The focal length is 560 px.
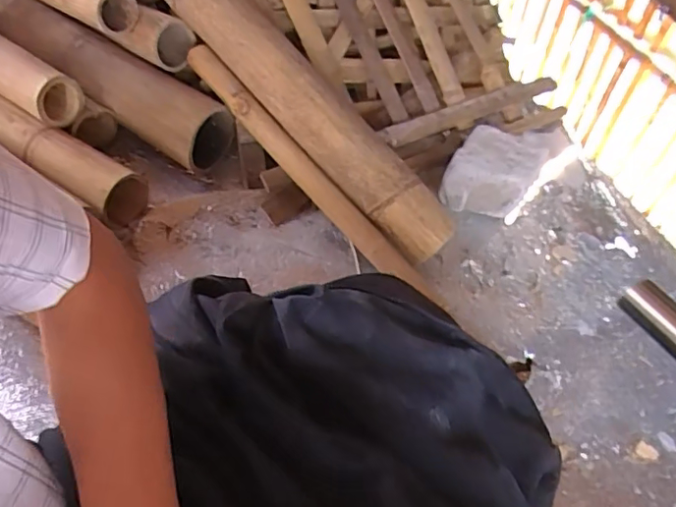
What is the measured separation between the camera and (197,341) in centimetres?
48.3

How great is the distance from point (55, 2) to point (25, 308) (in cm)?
66.1

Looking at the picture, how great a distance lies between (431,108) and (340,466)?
644 millimetres

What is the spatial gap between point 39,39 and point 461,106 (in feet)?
2.176

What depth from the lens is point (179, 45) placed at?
2.716 feet

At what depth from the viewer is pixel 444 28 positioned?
3.260ft

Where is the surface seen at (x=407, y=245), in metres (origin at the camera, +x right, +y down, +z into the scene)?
(0.090, -0.011, 0.728)

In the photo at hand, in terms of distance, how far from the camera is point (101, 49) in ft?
2.712

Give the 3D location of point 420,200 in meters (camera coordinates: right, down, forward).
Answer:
(0.104, -0.067, 0.716)

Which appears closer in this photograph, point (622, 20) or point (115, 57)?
point (115, 57)

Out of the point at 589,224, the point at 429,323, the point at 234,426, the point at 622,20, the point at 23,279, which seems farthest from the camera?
the point at 622,20

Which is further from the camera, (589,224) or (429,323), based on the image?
(589,224)

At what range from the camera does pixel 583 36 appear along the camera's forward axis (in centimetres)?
192.8

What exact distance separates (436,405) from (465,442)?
0.040 meters

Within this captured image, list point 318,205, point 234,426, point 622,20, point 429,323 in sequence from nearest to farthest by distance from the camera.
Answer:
point 234,426
point 429,323
point 318,205
point 622,20

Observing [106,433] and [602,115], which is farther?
[602,115]

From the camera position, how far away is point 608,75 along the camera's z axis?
72.99 inches

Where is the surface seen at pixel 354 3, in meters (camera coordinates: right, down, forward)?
(0.026, -0.403, 0.905)

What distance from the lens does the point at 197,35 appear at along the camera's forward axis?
0.793m

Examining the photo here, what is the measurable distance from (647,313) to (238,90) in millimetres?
591

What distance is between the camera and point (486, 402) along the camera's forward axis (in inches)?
22.56

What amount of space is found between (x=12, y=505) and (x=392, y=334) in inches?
12.16

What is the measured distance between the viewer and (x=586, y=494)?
60.5 cm
